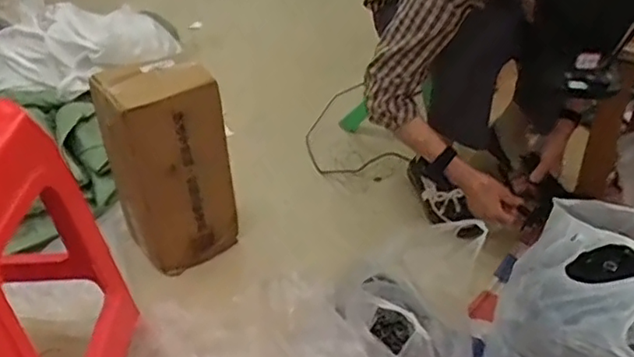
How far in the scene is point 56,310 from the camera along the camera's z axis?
1.136 meters

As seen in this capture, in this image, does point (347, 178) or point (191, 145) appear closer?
point (191, 145)

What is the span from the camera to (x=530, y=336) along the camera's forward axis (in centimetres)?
79.6

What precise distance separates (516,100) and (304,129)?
0.528 m

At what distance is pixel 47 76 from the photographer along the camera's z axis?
69.74 inches

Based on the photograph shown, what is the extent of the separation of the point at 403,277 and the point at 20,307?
0.727m

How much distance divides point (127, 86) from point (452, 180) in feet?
1.987

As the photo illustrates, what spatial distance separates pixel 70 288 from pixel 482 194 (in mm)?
787

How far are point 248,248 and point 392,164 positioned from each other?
1.236 ft

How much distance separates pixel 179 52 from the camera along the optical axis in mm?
2014

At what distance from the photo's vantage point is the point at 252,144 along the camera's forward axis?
1.493 meters

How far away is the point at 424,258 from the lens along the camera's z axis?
106.0cm

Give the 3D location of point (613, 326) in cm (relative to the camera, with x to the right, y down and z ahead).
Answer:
(34.3, 17.2, 72.0)

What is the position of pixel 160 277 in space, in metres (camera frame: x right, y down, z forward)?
(-0.318, 0.200, 1.263)

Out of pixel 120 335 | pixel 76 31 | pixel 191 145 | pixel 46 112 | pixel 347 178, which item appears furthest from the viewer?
pixel 76 31

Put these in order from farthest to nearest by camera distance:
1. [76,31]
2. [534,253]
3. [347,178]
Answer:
1. [76,31]
2. [347,178]
3. [534,253]

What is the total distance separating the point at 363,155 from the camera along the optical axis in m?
1.498

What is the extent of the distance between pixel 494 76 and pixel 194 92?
1.808ft

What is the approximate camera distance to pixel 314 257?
1.373 meters

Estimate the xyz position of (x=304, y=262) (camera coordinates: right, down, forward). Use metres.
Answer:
(-0.028, 0.185, 1.377)

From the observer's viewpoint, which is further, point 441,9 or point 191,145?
point 191,145

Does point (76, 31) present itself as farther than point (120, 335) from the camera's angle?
Yes

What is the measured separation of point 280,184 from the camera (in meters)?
1.415
